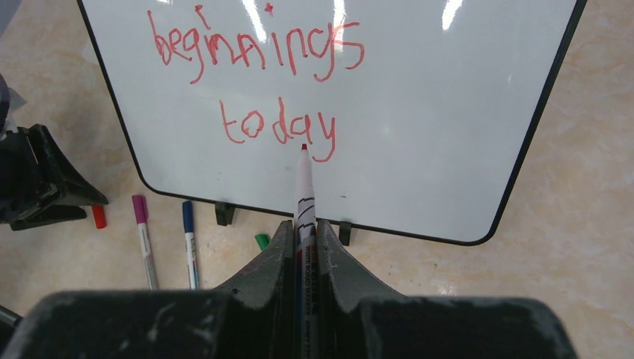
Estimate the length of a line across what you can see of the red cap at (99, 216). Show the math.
Physical span ≈ 3.4 cm
Edge pixels: (97, 205), (102, 228)
Span in the image = sqrt((102 - 97)^2 + (228 - 205)^2) = 24 px
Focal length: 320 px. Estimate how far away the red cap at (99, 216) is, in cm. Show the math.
Depth = focal length * physical span / span in the image = 320 * 3.4 / 24 = 45.3 cm
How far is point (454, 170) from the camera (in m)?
0.296
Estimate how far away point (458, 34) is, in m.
0.238
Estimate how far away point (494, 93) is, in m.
0.252
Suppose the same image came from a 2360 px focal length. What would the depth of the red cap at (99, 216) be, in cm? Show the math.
Depth = focal length * physical span / span in the image = 2360 * 3.4 / 24 = 334.3 cm
